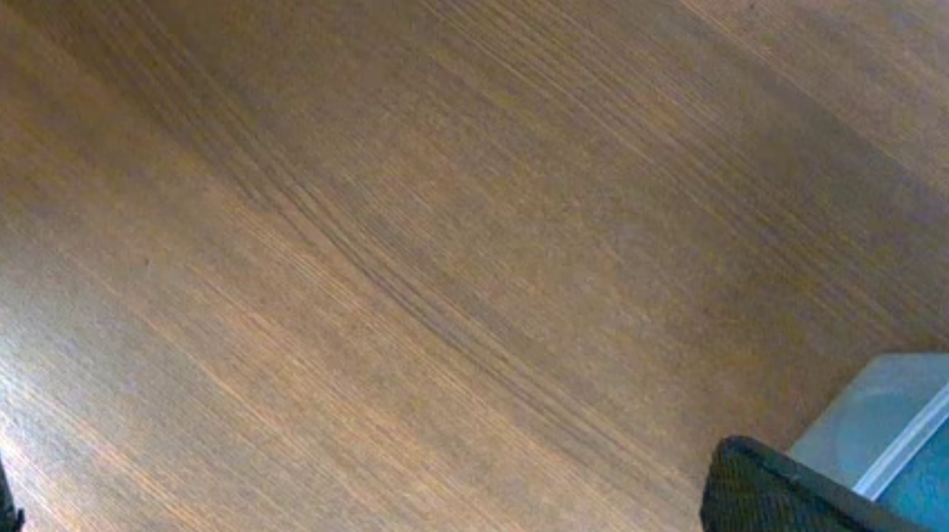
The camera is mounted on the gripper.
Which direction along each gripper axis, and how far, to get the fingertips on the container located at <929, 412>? right 24.8 cm, down 14.3 cm, forward 17.8 cm
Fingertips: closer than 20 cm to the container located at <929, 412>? no
